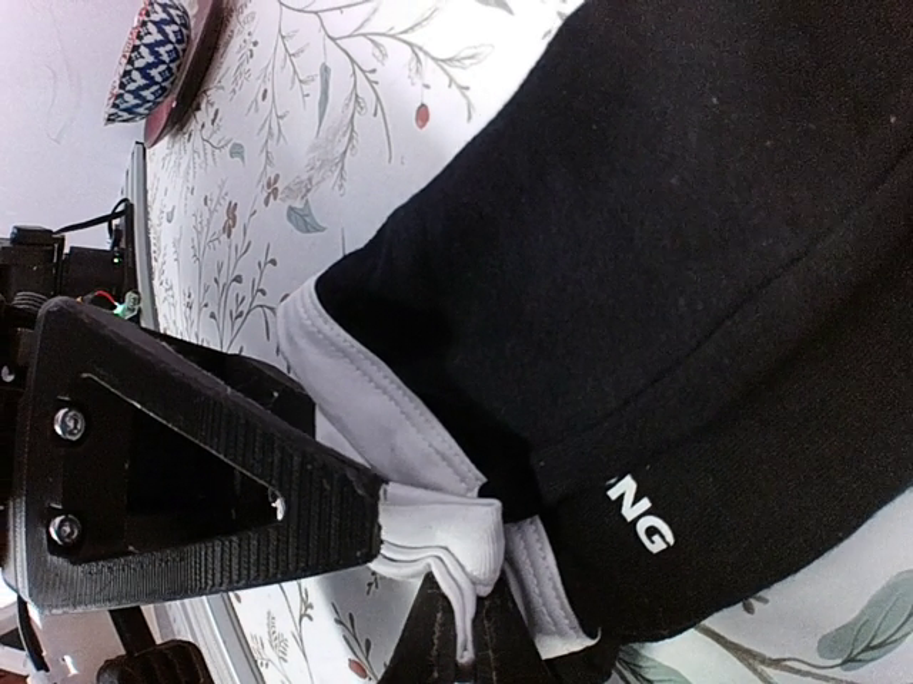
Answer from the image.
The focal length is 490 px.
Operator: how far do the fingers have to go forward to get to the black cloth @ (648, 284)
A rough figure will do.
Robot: About 7 mm
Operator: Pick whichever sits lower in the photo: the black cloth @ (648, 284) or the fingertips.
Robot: The fingertips
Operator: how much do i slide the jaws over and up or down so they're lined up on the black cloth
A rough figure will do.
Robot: Right 29 mm and up 64 mm
